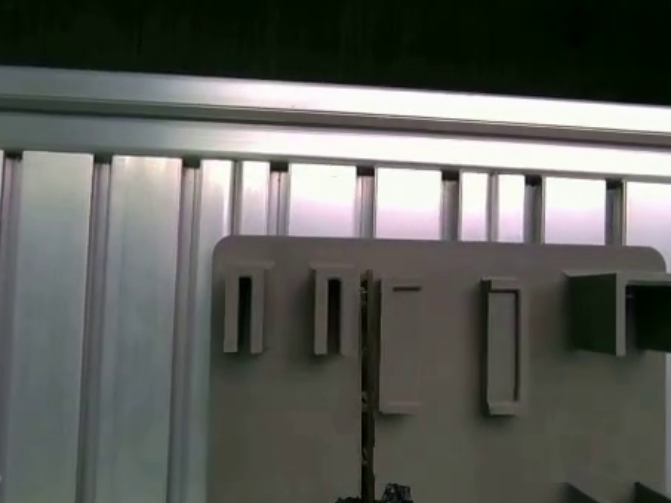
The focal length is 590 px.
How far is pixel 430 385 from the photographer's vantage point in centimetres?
25.7

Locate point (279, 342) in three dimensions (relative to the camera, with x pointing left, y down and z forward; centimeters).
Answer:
(2.4, 4.0, 25.3)

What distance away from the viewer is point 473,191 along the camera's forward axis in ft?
0.894

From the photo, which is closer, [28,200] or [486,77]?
[28,200]

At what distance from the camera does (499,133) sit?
0.278 meters

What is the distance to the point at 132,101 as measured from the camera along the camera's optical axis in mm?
262

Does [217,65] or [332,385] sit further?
[217,65]

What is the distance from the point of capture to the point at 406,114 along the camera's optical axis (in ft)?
0.885

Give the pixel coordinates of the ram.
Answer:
(369, 358)

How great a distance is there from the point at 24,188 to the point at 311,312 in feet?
0.454

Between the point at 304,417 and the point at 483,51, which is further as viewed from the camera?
the point at 483,51

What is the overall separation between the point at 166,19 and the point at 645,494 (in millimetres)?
1057

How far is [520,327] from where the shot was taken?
9.85 inches

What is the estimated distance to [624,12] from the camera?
3.740 ft

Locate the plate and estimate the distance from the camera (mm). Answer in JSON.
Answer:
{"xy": [451, 478], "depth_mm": 255}

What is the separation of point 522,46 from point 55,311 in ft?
3.483

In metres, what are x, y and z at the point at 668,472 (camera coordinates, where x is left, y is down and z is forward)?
(-0.156, 0.103, 0.269)

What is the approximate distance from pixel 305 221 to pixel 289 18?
0.912 meters

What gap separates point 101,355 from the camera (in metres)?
0.254
